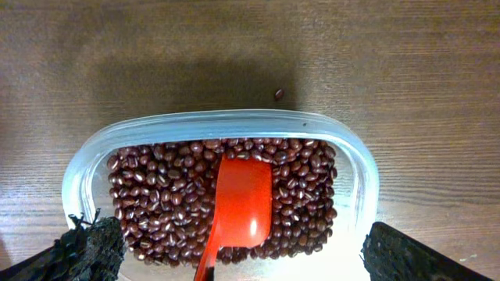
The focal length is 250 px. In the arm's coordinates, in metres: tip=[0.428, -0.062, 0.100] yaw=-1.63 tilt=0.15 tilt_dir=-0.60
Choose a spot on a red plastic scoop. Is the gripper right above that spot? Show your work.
Red plastic scoop: at (242, 215)
Going straight down, the gripper lands at: (241, 178)
Offset right in the image: about 0.000 m
Offset up in the image: about -0.018 m
Image right, in the arm's axes = (cos(yaw), sin(yaw)) = (cos(-1.63), sin(-1.63)) = (-0.059, -0.998)
Image up, in the arm's axes = (-sin(yaw), cos(yaw)) = (0.998, -0.059)
Move = offset right * image right + offset up * image up = 0.000 * (-0.059, -0.998) + (-0.018) * (0.998, -0.059) = (-0.018, 0.001) m
Goal = tip + move = (0.428, -0.062) + (-0.018, 0.001) = (0.410, -0.061) m
Length of the move = sqrt((-0.018)^2 + 0.001^2) = 0.018 m
Lined up (within 0.02 m)? 0.018 < 0.02, so yes
